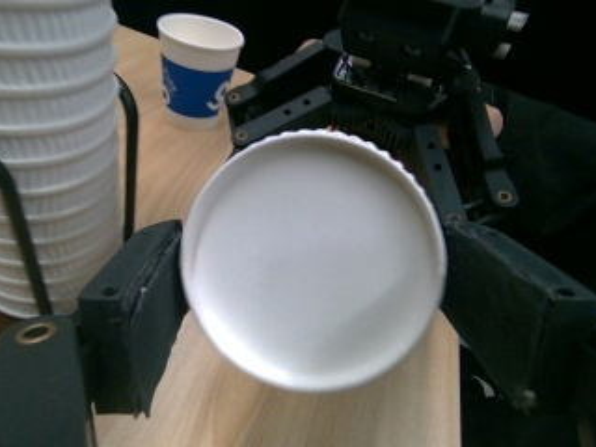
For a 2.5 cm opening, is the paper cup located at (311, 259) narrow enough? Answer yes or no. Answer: No.
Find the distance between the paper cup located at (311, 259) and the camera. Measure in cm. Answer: 8.6 cm from the camera.
